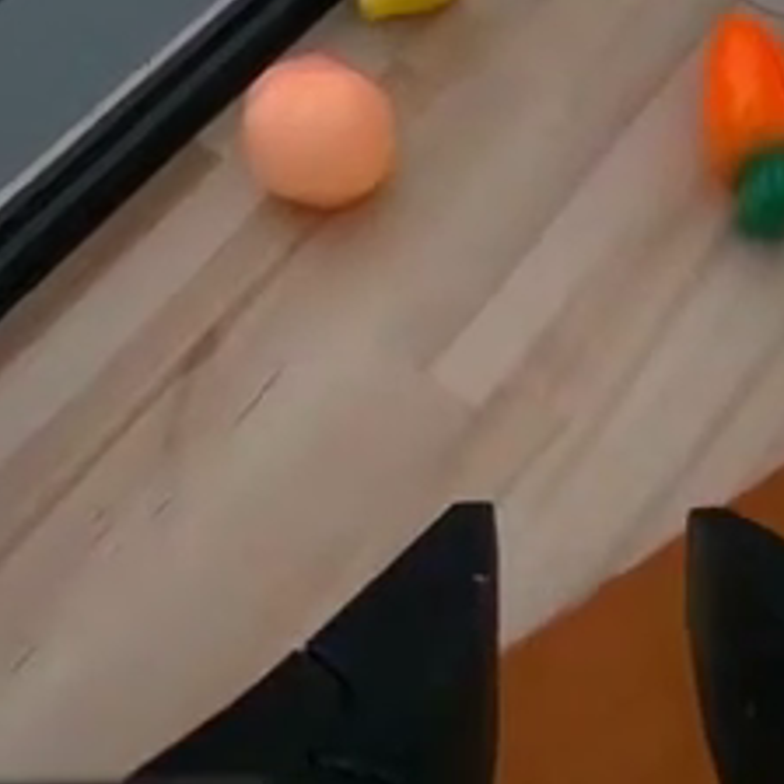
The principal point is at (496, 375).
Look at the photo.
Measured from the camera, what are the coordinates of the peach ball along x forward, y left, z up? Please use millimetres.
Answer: 385, 59, 91
